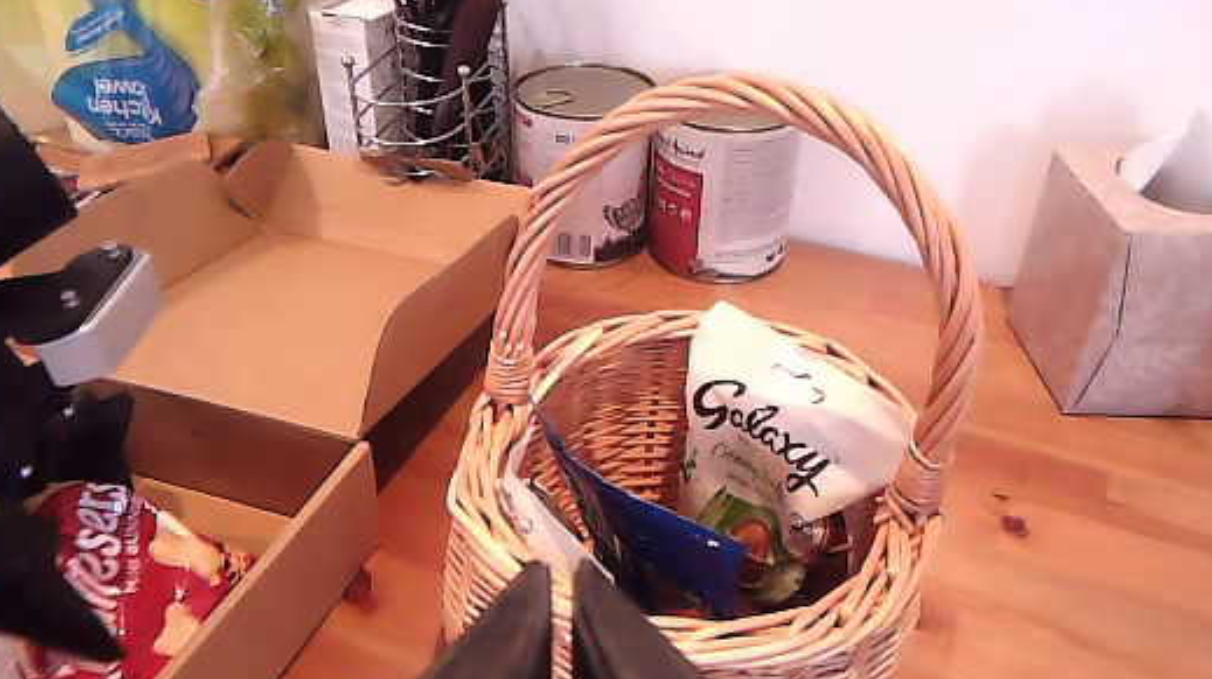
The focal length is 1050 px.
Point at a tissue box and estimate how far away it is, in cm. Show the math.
Pixel: (1138, 274)
Edge pixels: (1140, 145), (1140, 416)
Apparent size = 416 − 145 = 271 px
Real size ≈ 16.1 cm
Depth = focal length × real size / apparent size = 1050 × 16.1 / 271 = 62.4 cm
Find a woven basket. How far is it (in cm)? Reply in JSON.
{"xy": [718, 577], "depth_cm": 33.6}
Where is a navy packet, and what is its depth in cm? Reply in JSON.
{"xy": [636, 530], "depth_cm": 35.7}
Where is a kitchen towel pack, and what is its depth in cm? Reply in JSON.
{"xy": [108, 3], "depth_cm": 82.7}
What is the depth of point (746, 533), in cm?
47.1
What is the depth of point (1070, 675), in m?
0.482
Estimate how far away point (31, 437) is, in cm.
39.9
